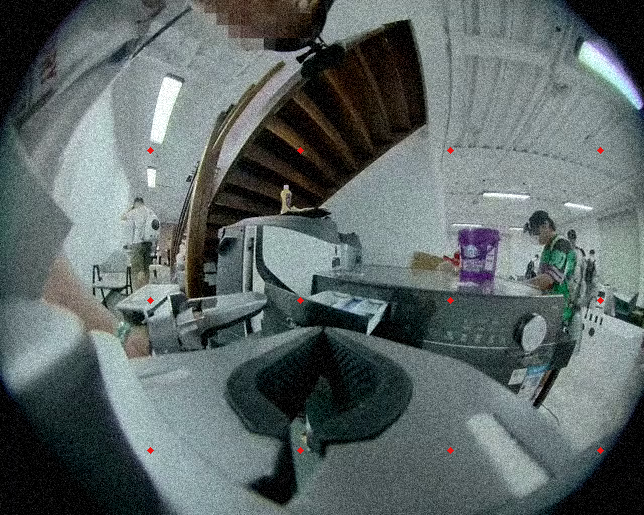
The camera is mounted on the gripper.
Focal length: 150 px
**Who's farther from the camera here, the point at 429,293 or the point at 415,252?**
It's the point at 415,252.

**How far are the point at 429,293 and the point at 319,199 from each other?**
That's roughly 6.4 ft.

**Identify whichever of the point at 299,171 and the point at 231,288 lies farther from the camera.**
The point at 299,171 is farther.

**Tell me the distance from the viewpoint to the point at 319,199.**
The depth is 6.6 ft.

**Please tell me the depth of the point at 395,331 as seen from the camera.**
It's roughly 0.9 ft from the lens.

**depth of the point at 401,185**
5.0 ft from the camera.

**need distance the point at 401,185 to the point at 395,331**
It comes to 5.6 ft.

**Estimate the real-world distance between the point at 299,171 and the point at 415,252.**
The distance is about 4.6 ft.

